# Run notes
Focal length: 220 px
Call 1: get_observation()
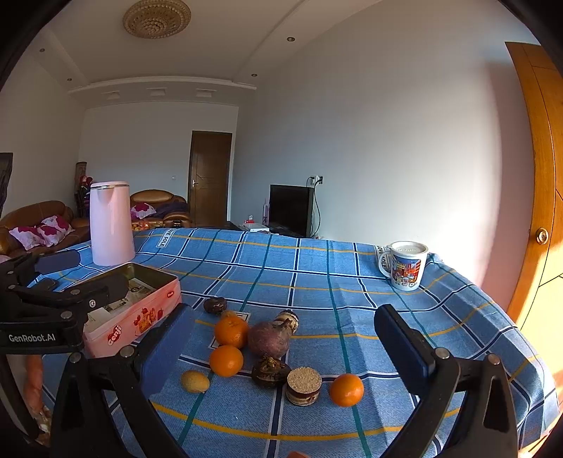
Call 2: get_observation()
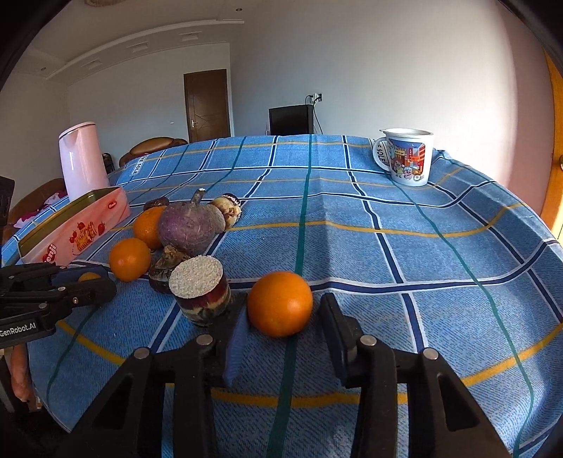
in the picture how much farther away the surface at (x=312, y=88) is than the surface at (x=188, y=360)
Approx. 144.5 cm.
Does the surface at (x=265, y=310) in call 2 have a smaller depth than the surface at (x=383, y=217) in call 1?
Yes.
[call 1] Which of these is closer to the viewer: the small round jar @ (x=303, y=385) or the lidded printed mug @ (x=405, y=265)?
The small round jar.
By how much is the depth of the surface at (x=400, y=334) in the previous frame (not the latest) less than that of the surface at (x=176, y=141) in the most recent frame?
313.3 cm.
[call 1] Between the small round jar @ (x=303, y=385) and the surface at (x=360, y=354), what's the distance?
Approx. 10.4 cm.
